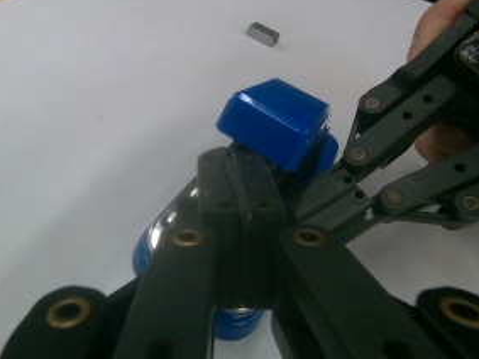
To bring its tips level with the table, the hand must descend 61 mm.
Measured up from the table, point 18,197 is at 0 mm.
